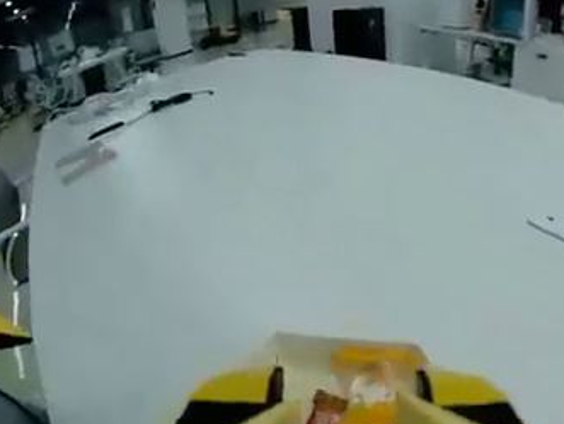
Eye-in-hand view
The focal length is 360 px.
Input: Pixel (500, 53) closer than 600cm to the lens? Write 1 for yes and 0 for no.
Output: 1
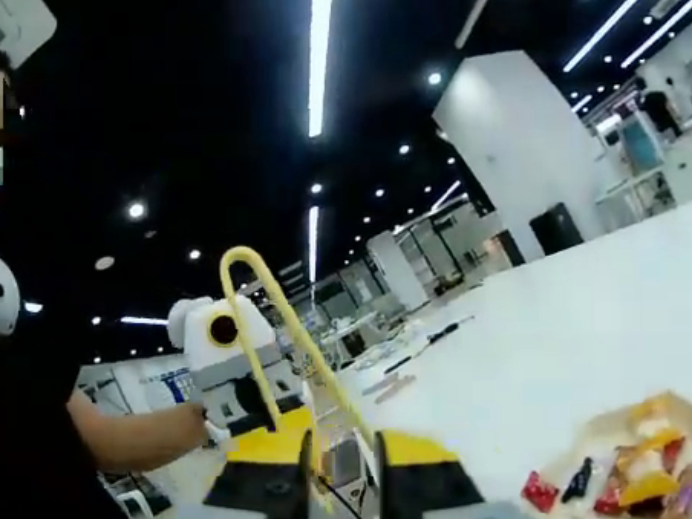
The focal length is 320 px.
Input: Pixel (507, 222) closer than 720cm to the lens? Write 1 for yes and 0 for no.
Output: 1
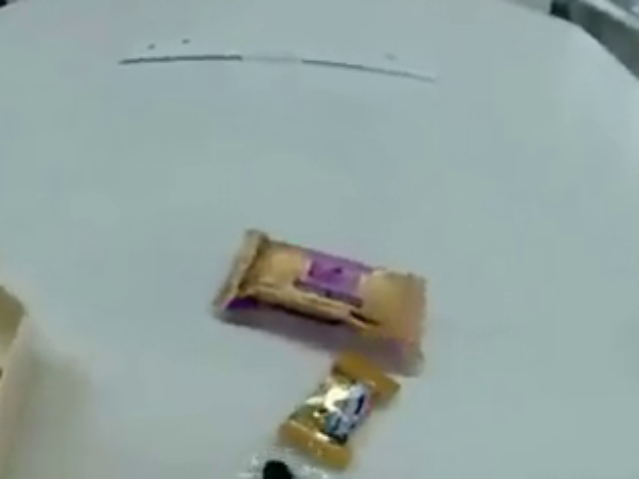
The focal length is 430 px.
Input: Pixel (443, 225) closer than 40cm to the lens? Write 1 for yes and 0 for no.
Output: 1
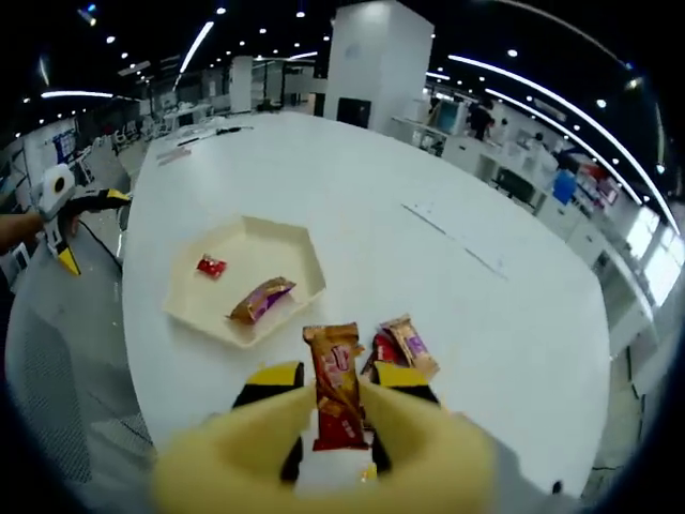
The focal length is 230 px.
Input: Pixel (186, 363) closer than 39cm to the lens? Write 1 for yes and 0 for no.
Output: 1
